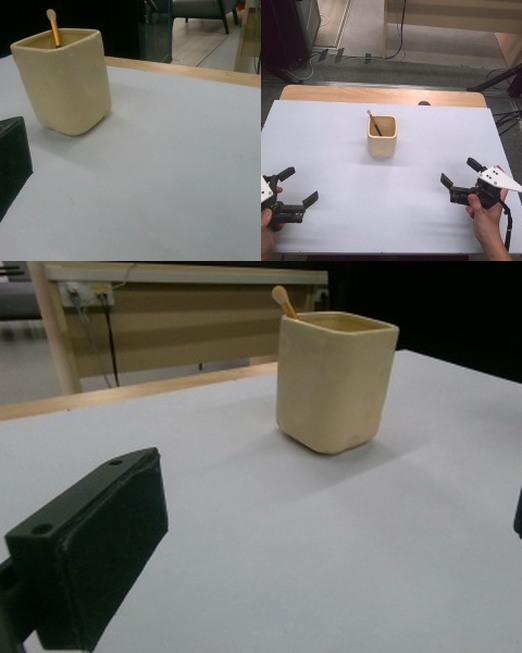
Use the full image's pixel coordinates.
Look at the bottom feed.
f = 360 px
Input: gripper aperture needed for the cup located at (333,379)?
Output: 10.0 centimetres
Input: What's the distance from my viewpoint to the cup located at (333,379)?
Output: 28.2 centimetres or so.
